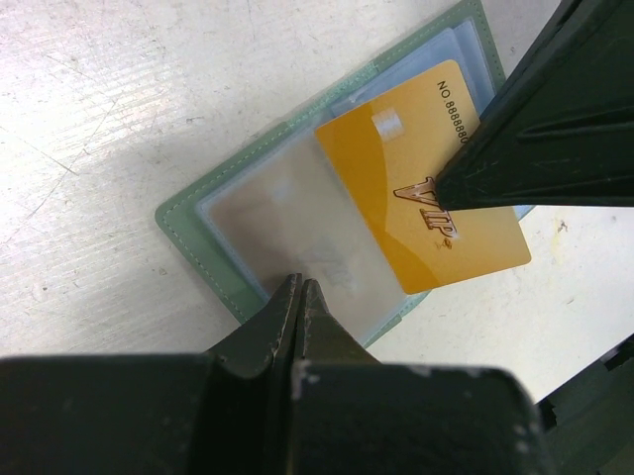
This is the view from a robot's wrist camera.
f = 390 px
the point at x=205, y=32 distance to camera = 13.0 cm
the point at x=492, y=59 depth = 17.7 cm
the point at x=156, y=198 z distance from camera = 13.4 cm
the point at x=385, y=221 camera depth = 15.6 cm
range to the point at x=326, y=100 = 15.1 cm
